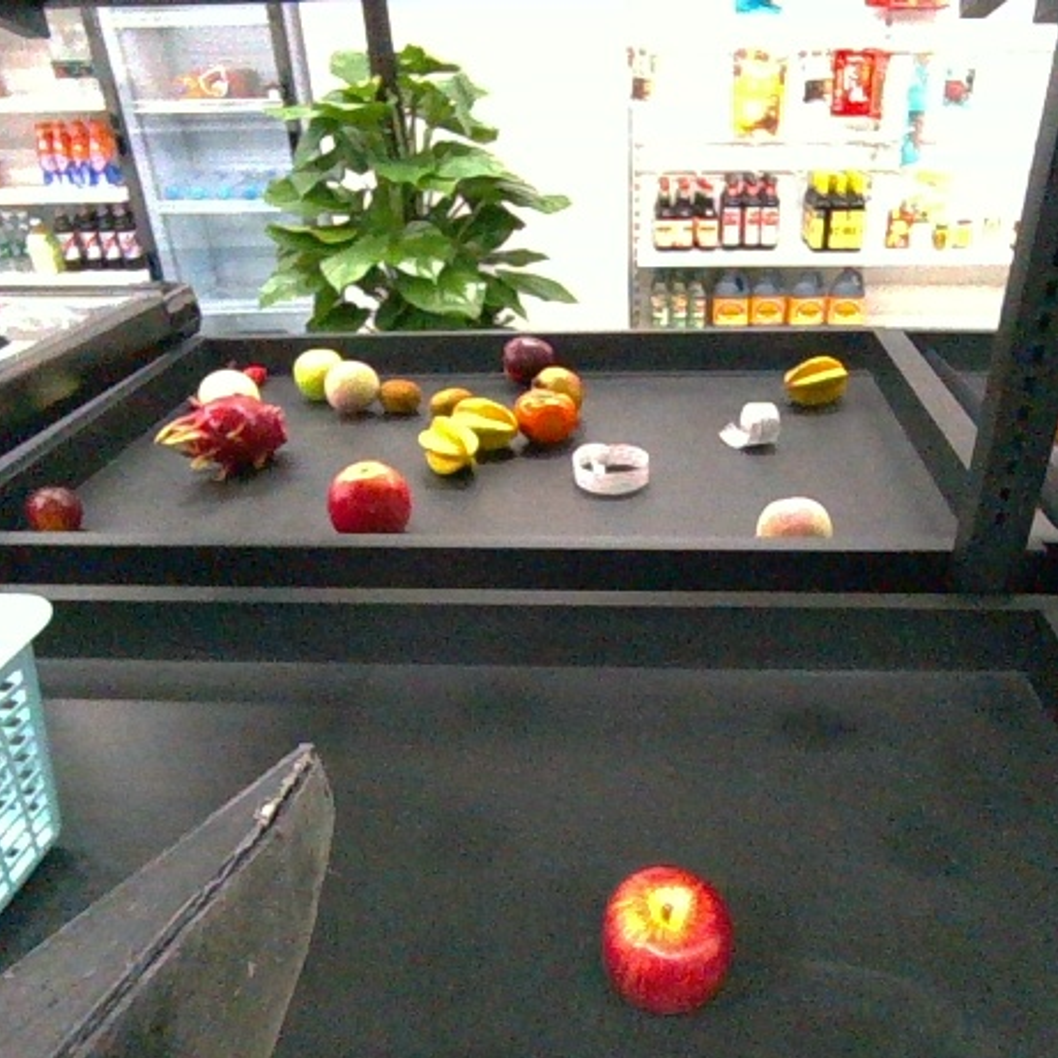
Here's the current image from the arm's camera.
Quick check: width of the red apple near x=668, y=939? Report lengths in cm. A rough figure will do. Answer in JSON. Answer: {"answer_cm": 7}
From the camera, how far is the red apple near x=668, y=939? Report lengths in cm. A rough figure will do. Answer in JSON. Answer: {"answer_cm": 52}
